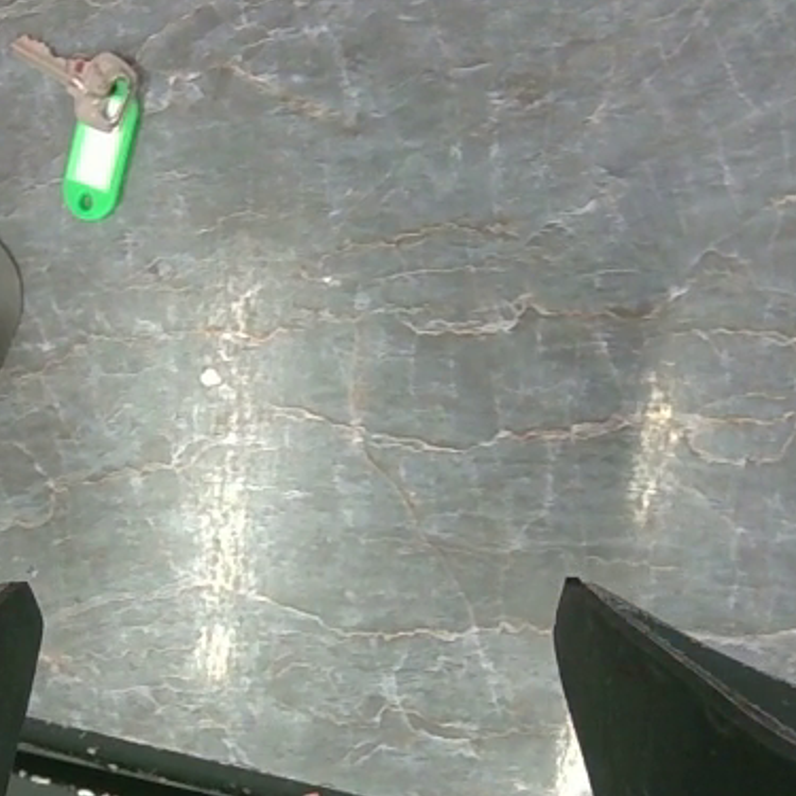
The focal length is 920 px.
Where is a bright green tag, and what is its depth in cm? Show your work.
Position in the image: (100, 145)
Edge pixels: (82, 219), (118, 82)
Size in pixels = sqrt((118 - 82)^2 + (219 - 82)^2) = 142 px
Actual size: about 4.8 cm
Depth = focal length * actual size / size in pixels = 920 * 4.8 / 142 = 31.1 cm
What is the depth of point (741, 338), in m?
0.28
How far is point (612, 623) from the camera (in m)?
0.12
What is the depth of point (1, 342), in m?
0.35
